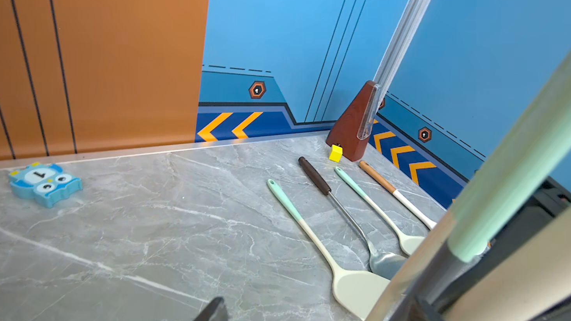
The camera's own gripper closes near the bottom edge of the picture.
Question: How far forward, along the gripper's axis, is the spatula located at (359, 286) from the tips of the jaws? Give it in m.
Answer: 0.237 m

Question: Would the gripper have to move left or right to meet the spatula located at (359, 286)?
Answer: right

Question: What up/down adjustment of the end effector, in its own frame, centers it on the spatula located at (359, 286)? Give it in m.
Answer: down: 0.281 m

